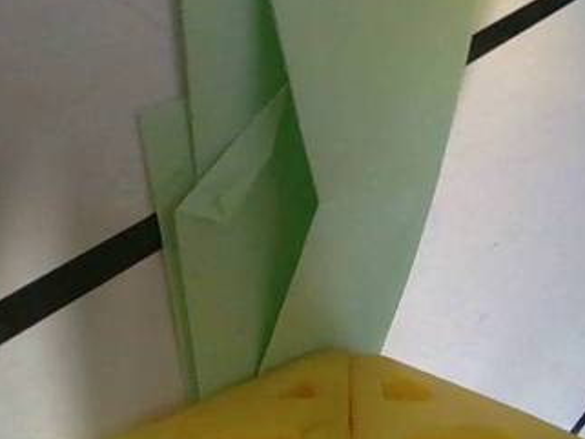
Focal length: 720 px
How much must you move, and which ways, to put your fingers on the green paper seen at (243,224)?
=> left by 0.011m / up by 0.027m / back by 0.002m
